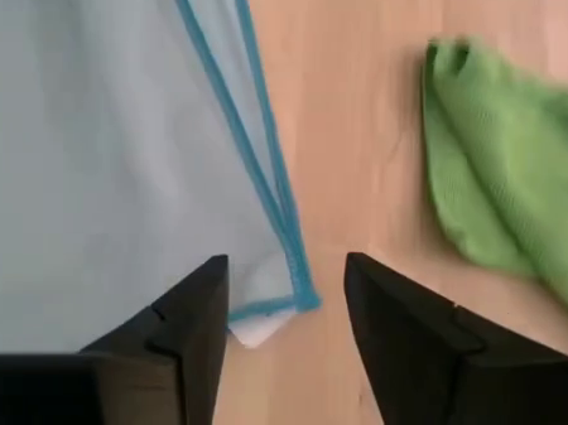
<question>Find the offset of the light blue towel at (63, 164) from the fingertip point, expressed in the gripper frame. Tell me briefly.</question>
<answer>Move the gripper 89mm to the left, 9mm up and 72mm forward.</answer>
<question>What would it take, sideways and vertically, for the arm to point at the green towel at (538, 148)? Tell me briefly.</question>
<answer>Approximately 157mm to the right and 2mm up.</answer>
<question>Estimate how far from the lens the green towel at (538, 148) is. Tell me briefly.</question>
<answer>The camera is 232mm from the green towel at (538, 148).</answer>
